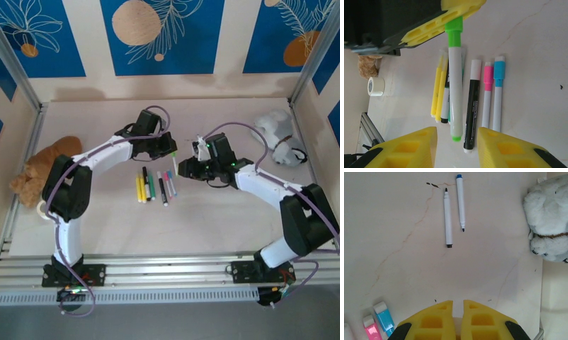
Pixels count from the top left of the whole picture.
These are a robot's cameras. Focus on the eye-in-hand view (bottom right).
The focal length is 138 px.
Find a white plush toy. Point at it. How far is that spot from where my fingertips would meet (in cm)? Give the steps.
Where the fingertips would meet: at (458, 306), depth: about 9.4 cm
White plush toy: at (548, 217), depth: about 35.8 cm
Ahead = object depth - fingertip depth = 35.8 - 9.4 = 26.4 cm
Right of the fingertips: about 24.2 cm
Down from the fingertips: about -13.5 cm
Total distance = sqrt(ahead^2 + right^2 + down^2) = sqrt(26.4^2 + 24.2^2 + (-13.5)^2) = 38.3 cm
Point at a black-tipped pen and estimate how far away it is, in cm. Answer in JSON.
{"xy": [448, 217], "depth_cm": 20.7}
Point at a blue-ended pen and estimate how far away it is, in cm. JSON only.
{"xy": [461, 203], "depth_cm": 22.1}
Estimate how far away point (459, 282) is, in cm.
23.9
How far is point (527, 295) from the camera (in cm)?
44.7
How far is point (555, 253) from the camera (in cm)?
38.9
